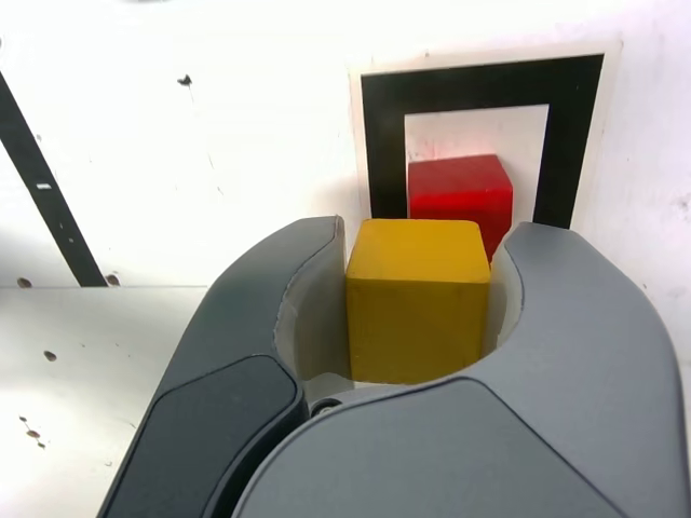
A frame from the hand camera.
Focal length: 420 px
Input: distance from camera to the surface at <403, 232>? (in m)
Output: 0.139 m.
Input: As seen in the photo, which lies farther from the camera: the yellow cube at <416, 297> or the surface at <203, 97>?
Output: The surface at <203, 97>.
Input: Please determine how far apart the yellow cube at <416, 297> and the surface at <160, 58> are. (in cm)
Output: 15.9 cm.
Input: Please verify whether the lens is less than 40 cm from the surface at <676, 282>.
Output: Yes.
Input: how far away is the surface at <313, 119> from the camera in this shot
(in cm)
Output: 19.3 cm.
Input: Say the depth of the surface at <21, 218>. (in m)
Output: 0.243 m.
